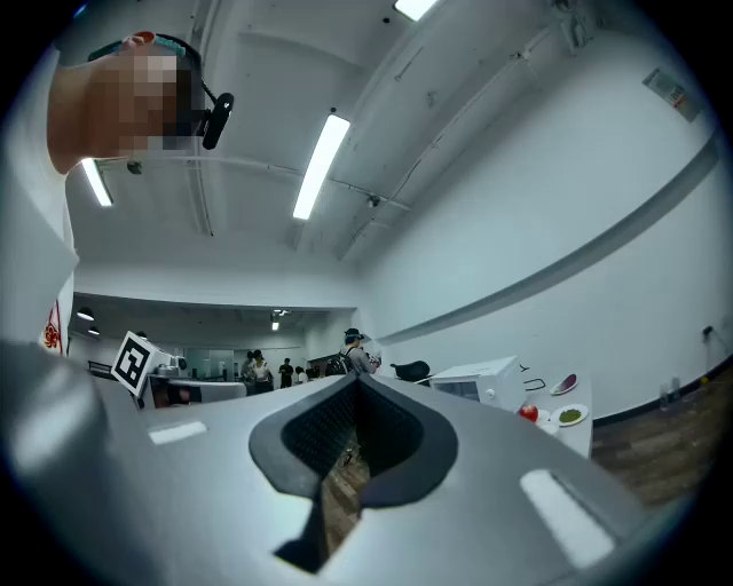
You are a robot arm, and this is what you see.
Q: Please report the distance between the lens and pixel <451, 345>.
A: 1.9 metres.
Q: depth of pixel <250, 256>
A: It's about 2.6 metres away.
Q: i need the depth for pixel <276, 284>
A: That's 2.7 metres.
